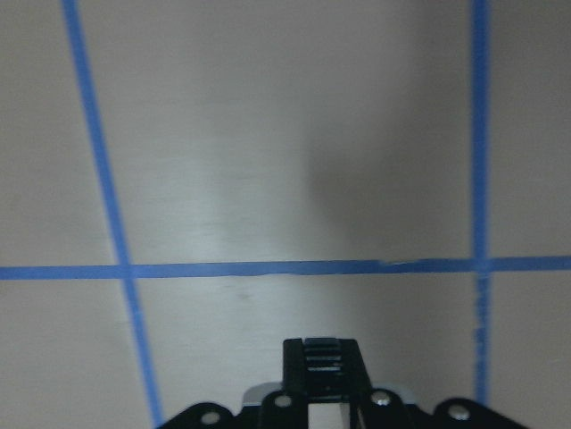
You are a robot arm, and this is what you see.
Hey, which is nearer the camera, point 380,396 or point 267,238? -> point 380,396
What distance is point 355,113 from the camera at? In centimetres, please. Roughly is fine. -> 25
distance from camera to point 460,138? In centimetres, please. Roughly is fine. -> 25
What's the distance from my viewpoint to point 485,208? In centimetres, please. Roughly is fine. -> 26
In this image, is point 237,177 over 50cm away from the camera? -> no
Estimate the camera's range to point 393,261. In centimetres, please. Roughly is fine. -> 27
